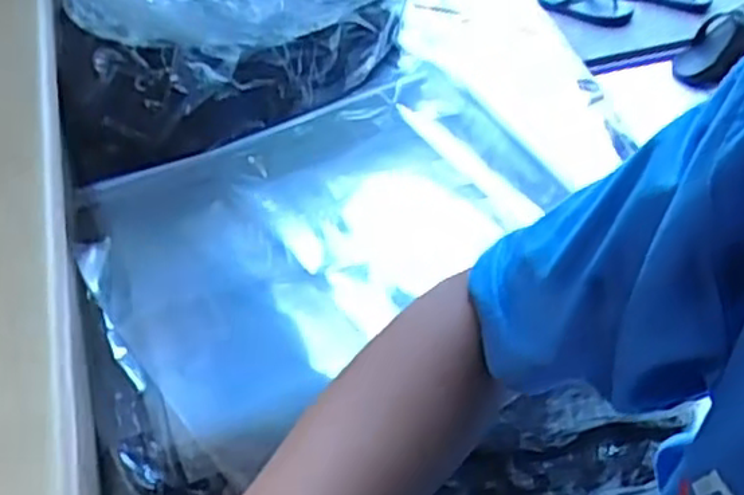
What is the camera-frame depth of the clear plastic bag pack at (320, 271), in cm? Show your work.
Edges: (137, 389), (462, 89)
Real size parallel to the image plane ≈ 35.3 cm
Size in the image = √((462 - 137)² + (389 - 89)²) = 442 px
Focal length ≈ 850 px
Distance = focal length · real size / size in the image = 850 · 35.3 / 442 = 67.9 cm
